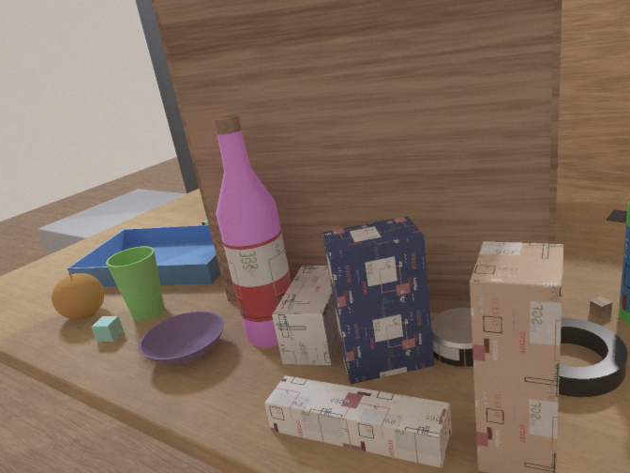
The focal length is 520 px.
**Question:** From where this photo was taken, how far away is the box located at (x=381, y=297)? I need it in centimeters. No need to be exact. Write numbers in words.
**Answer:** Fifty-seven centimetres

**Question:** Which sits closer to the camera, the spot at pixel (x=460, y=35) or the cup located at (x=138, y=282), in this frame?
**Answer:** The spot at pixel (x=460, y=35)

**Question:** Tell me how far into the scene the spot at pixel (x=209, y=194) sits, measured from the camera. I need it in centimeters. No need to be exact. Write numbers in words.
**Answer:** Seventy-six centimetres

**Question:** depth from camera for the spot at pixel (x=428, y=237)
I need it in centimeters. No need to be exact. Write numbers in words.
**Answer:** Sixty-seven centimetres

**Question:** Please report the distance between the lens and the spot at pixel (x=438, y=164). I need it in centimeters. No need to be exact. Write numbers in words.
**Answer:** Sixty-two centimetres

